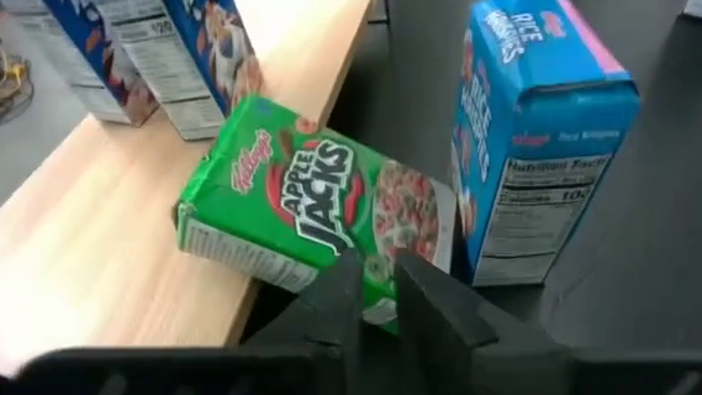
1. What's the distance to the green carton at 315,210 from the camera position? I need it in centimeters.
Depth: 16.8 centimeters.
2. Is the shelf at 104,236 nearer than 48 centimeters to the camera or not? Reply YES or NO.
YES
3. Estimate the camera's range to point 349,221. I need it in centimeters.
Estimated at 17.2 centimeters.
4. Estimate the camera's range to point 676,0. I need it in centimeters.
It's roughly 35.7 centimeters from the lens.
